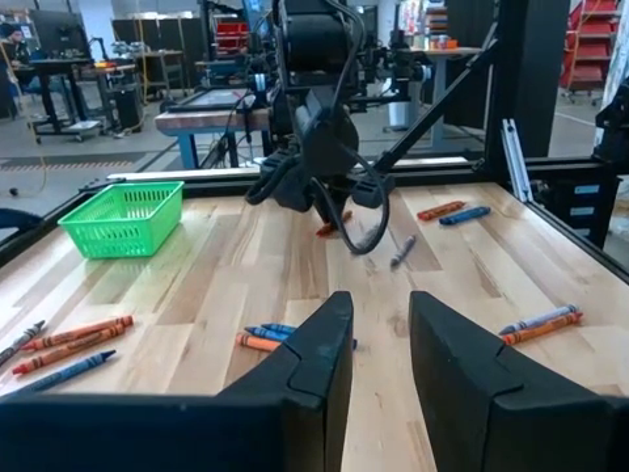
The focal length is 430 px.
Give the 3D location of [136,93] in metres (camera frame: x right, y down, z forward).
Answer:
(-2.032, -1.635, 5.036)

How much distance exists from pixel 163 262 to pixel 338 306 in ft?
1.609

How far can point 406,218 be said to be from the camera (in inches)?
24.55

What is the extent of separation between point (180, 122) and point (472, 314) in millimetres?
1549

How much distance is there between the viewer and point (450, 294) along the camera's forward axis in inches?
17.08

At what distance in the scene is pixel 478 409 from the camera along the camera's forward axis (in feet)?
0.201

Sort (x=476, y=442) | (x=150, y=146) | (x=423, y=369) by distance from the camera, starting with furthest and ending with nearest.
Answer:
(x=150, y=146) > (x=423, y=369) > (x=476, y=442)

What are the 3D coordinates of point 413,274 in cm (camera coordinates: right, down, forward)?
(11.3, 4.4, 47.6)

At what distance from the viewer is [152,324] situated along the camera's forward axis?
1.392 feet

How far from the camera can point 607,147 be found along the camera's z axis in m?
0.758

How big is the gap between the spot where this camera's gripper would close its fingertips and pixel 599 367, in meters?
0.310

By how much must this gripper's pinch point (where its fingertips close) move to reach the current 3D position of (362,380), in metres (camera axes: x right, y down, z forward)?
(0.020, 0.094, 0.223)

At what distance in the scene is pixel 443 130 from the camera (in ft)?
14.815

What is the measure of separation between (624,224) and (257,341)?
2.572 m

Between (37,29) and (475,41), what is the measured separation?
412.9cm

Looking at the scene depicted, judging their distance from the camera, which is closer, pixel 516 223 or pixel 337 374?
pixel 337 374

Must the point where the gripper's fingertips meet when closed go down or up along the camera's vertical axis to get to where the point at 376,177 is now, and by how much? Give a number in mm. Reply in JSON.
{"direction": "up", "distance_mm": 87}

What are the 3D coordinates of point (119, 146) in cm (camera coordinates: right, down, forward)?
(-205.2, -95.1, 465.2)

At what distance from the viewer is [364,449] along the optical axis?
27.4cm

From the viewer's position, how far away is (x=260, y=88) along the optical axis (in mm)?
1678

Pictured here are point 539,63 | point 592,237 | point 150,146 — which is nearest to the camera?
point 592,237

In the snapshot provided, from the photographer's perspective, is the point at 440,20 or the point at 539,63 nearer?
the point at 539,63

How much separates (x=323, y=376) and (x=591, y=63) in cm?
720.3

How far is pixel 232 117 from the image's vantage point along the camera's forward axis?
1.704 meters

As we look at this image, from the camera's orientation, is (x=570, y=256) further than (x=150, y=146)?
No

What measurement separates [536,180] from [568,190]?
0.214 ft

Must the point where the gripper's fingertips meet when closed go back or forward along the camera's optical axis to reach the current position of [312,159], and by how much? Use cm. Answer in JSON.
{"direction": "forward", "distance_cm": 31.6}
